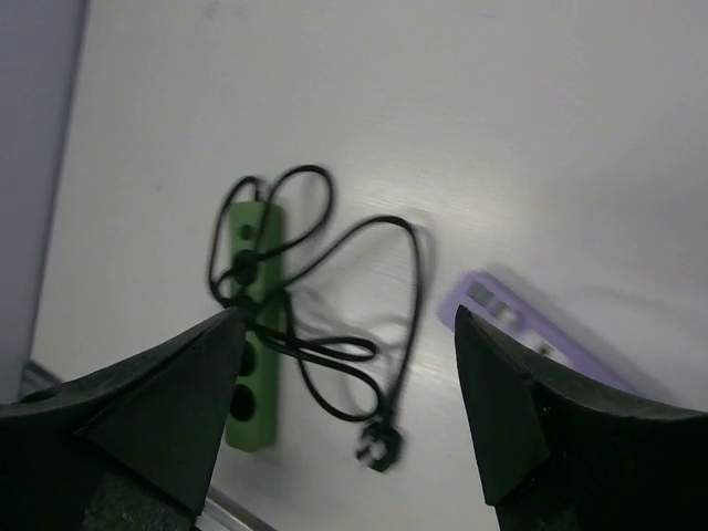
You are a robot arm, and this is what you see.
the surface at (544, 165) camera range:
33.1 cm
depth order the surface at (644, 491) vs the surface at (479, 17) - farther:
the surface at (479, 17)
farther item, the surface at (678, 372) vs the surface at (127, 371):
the surface at (678, 372)
